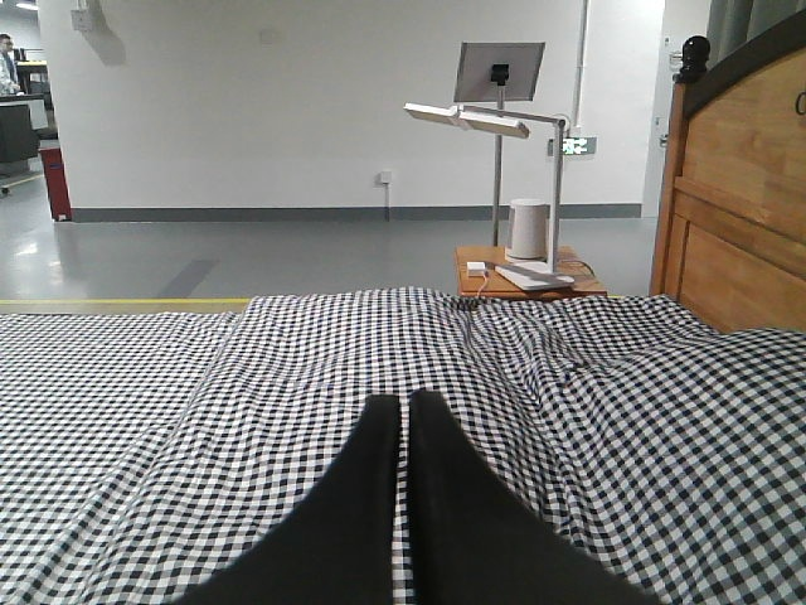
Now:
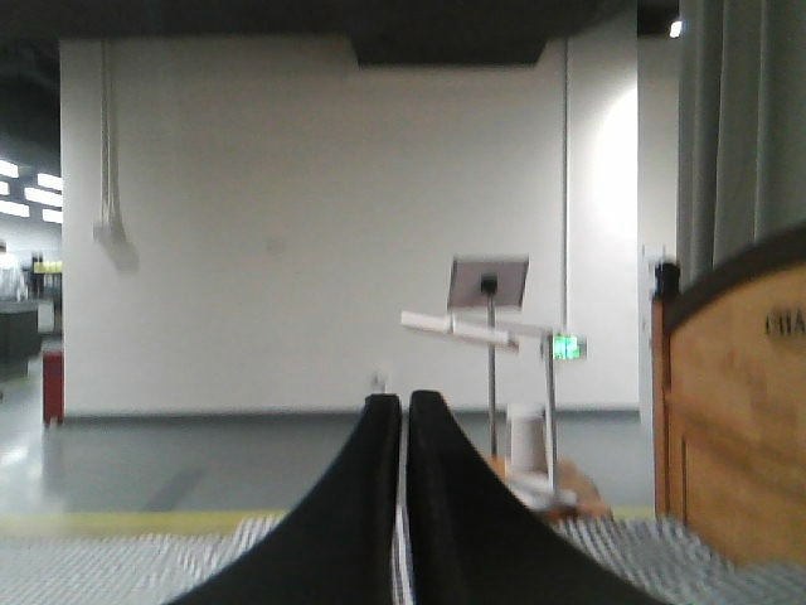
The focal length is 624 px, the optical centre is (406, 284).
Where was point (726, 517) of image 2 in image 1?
[719, 295]
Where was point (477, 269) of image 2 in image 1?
[488, 55]
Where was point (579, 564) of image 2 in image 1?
on the gripper
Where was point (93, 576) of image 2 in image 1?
[118, 344]
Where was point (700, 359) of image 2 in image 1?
[718, 141]
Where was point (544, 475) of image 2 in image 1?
[544, 262]
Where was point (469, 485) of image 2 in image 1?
on the gripper
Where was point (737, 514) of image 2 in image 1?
[731, 292]
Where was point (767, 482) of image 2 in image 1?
[767, 259]
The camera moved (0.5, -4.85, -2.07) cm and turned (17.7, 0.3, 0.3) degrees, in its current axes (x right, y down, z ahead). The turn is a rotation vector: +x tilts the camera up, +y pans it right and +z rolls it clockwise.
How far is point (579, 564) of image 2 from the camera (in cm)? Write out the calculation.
In image 1: it moves with the camera, so can't triangulate
Depth ≈ 6.7 cm
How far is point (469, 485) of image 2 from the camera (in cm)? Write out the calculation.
In image 1: it moves with the camera, so can't triangulate
Depth ≈ 8.4 cm
